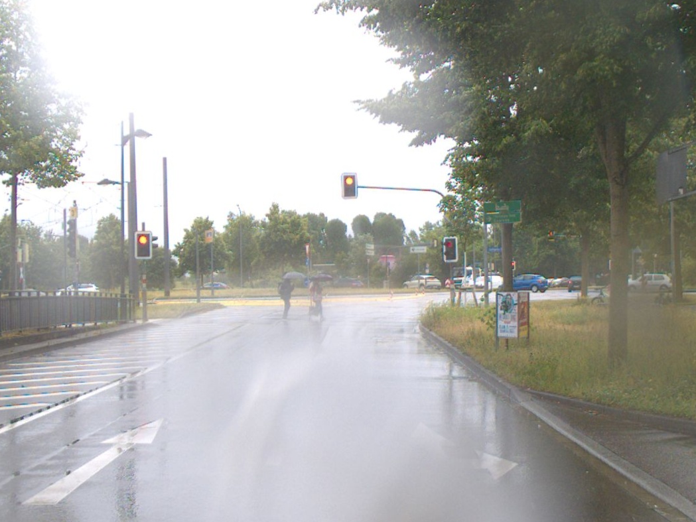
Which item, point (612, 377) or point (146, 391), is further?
point (146, 391)

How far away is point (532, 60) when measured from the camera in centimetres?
1867

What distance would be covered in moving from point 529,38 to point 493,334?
958 cm

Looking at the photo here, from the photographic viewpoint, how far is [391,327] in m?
64.8

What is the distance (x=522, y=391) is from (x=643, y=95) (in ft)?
14.0

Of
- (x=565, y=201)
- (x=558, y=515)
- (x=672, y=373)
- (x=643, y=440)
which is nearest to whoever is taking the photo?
(x=558, y=515)

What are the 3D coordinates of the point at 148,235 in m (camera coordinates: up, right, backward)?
(0.89, -7.33, -39.54)

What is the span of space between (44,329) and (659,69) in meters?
16.6

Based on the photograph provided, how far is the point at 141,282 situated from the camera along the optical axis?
39567 mm

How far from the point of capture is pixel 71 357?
879 inches

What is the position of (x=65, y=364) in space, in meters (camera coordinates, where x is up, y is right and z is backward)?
(-1.86, -5.32, -20.24)

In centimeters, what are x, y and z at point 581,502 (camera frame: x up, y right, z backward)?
(-165, 167, -758)

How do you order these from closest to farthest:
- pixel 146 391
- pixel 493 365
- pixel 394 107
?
pixel 493 365 → pixel 394 107 → pixel 146 391

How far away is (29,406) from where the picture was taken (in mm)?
13438

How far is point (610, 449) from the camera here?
32.3 feet

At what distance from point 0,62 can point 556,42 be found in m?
14.8

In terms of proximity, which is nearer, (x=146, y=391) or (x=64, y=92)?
(x=64, y=92)

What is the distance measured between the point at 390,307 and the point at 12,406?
51.7m

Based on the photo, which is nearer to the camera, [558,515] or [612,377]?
[558,515]

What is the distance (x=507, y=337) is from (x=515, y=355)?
2.57 metres

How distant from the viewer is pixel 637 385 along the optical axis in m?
13.3

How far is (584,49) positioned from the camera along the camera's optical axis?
14.1m

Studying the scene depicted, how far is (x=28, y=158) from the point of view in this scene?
933 inches
